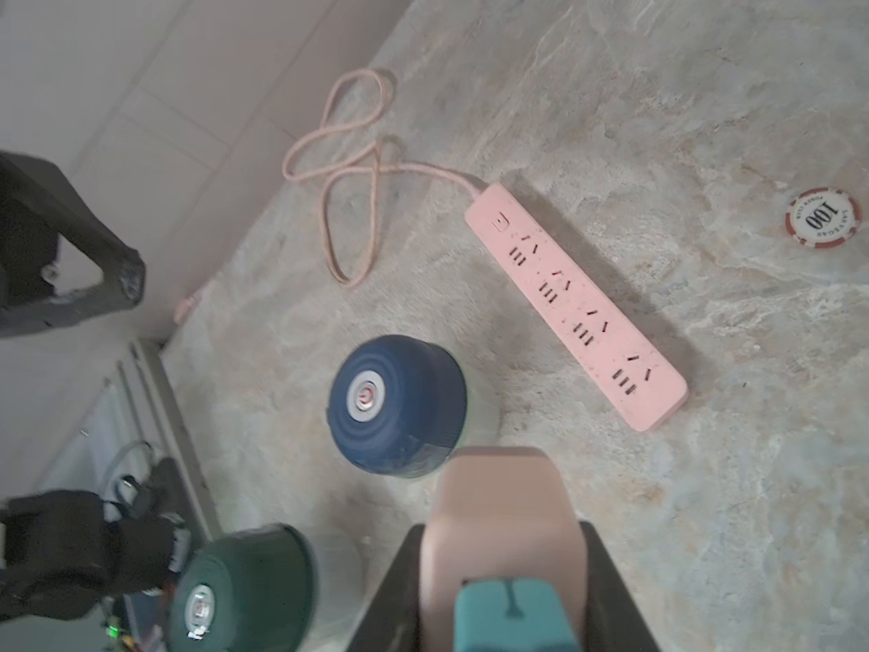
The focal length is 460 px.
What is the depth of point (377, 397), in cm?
29.4
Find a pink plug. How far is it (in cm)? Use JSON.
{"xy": [501, 500], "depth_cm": 8.2}
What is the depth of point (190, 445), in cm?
57.1
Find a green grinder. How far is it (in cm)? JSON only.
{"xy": [242, 601], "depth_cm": 30.1}
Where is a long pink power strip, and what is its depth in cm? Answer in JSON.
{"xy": [575, 308], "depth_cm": 34.4}
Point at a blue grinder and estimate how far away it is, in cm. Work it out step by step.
Location: (397, 404)
Opposite edges: (329, 392), (467, 420)
Span in the image = sqrt((467 - 329)^2 + (420 - 392)^2) = 141 px
Actual span ≈ 9.4 cm
Distance = focal length * actual span / span in the image = 460 * 9.4 / 141 = 30.7 cm
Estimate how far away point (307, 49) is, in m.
0.628
